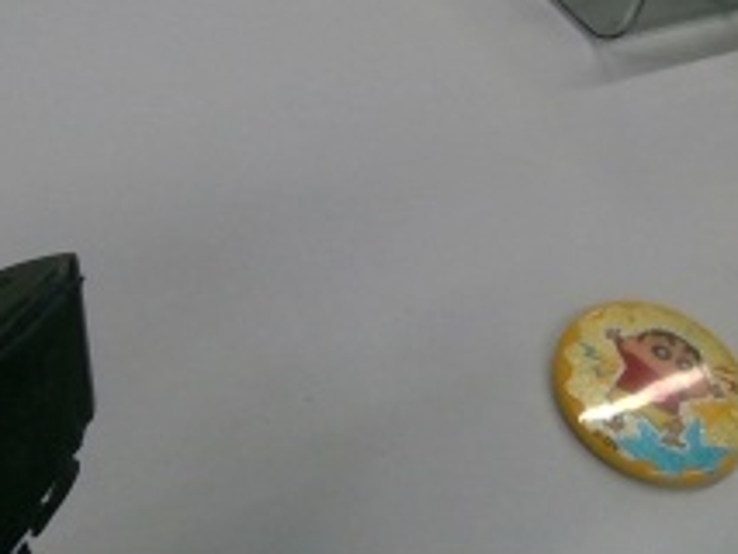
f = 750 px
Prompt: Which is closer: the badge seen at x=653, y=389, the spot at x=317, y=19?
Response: the badge seen at x=653, y=389

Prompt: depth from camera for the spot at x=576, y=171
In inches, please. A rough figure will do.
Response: about 8 inches

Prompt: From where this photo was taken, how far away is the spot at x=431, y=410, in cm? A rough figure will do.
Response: about 17 centimeters

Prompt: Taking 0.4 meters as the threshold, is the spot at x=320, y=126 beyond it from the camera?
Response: no

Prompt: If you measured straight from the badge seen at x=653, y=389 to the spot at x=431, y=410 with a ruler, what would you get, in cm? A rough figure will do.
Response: about 5 centimeters

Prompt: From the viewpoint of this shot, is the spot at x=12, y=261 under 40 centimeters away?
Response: yes

